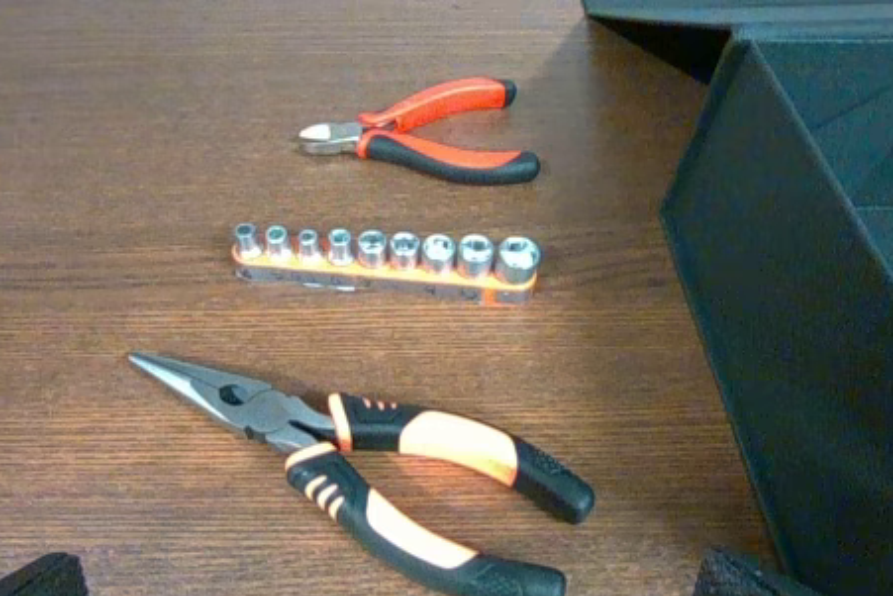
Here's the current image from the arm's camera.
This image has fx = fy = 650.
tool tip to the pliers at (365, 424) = 12 cm
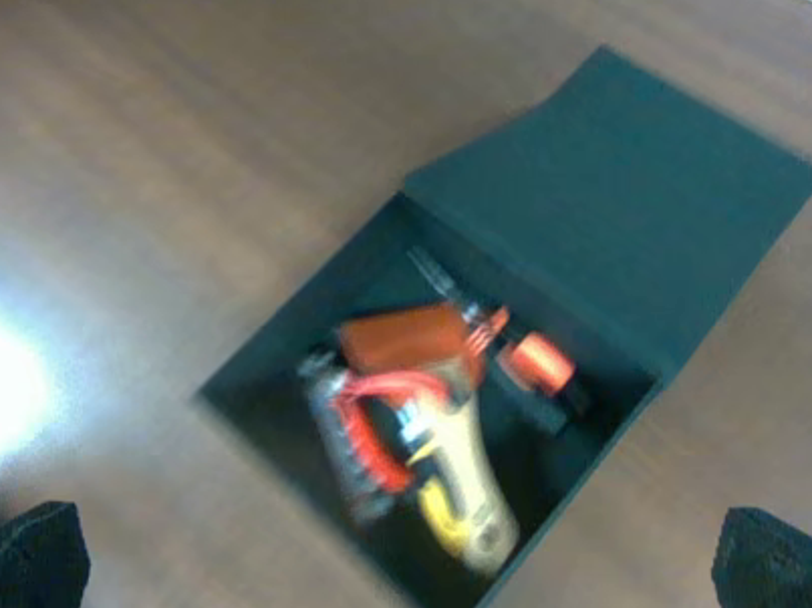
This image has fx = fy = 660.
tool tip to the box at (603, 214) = 37 cm
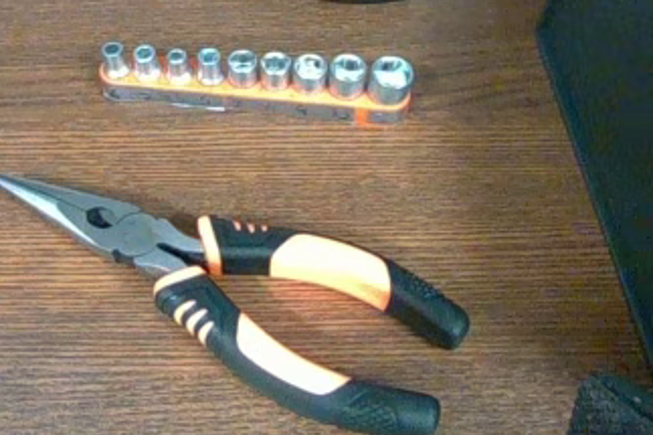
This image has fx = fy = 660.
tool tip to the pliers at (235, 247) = 12 cm
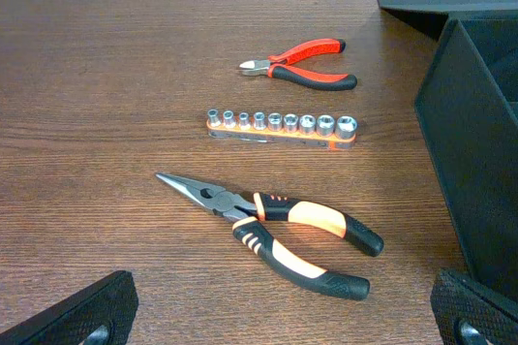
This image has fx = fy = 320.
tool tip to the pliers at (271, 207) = 12 cm
